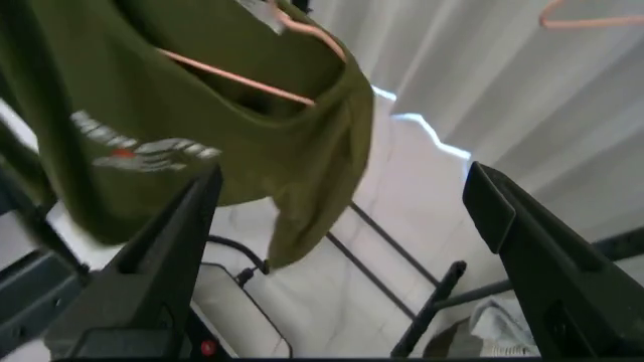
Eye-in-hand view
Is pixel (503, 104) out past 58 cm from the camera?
Yep.
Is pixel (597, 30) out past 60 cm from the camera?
Yep.
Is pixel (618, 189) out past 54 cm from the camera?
Yep.
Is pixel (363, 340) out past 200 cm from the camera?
Nope.
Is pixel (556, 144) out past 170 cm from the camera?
Nope.
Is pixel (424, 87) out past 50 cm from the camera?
Yep.
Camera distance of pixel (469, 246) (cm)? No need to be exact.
It's about 116 cm away.
